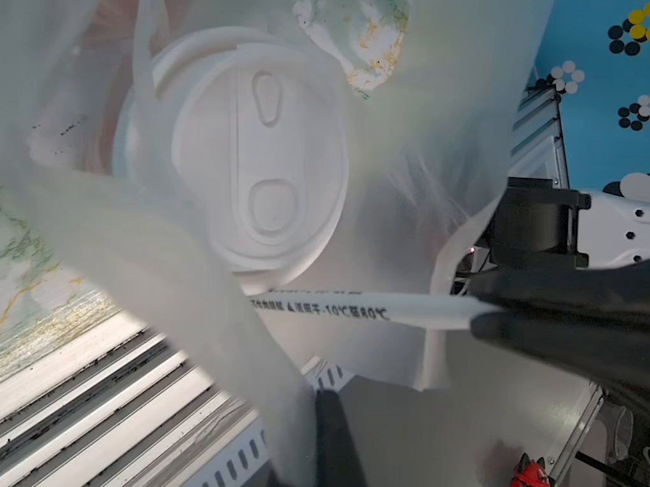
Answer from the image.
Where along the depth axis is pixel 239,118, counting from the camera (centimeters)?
14.2 centimeters
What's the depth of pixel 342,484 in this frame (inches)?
3.0 inches
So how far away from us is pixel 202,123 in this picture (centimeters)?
13.5 centimeters
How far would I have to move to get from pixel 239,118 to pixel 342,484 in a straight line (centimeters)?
10.6 centimeters
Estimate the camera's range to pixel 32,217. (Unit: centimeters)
25.2 centimeters
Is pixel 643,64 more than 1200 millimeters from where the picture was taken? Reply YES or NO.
NO
